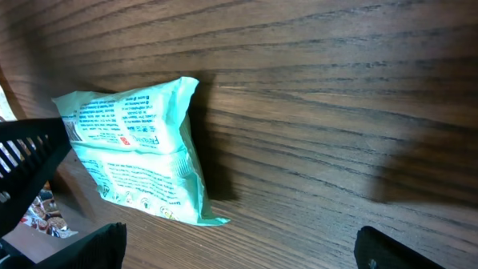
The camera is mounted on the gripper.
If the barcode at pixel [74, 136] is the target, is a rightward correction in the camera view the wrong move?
yes
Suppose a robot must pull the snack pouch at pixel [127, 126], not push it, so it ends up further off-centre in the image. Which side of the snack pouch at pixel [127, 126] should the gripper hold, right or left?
left
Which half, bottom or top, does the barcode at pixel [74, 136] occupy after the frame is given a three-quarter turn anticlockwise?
top
